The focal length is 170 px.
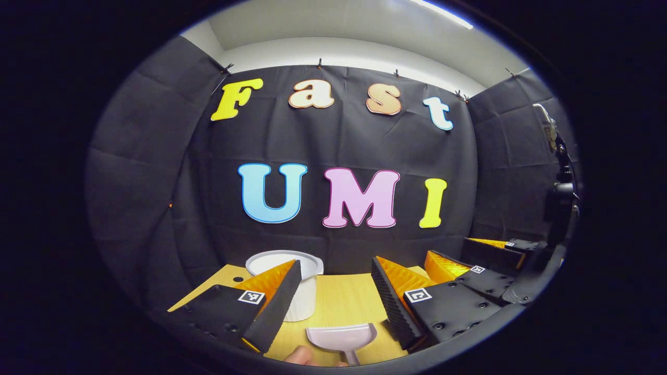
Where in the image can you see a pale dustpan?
[341,338]

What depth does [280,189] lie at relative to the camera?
431 mm

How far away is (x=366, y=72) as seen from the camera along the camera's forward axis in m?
0.42

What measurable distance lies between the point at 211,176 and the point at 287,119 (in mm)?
298

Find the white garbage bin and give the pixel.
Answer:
[308, 296]

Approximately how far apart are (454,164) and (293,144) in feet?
1.75

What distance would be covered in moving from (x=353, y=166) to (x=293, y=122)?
0.22 metres

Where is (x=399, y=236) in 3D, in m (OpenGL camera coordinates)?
(0.206, -0.160, -0.471)

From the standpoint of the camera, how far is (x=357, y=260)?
18.59 inches

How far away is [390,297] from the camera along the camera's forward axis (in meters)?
0.07

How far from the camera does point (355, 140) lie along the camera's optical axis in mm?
435

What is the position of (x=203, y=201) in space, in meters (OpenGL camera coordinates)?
(-0.405, -0.039, -0.406)

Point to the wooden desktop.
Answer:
[338, 296]

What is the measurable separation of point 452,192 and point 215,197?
0.77 m

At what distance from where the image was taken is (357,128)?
0.43m

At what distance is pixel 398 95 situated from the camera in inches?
16.98

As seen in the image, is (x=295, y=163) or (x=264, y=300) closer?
(x=264, y=300)

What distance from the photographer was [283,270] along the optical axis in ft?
0.37

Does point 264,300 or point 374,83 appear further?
point 374,83
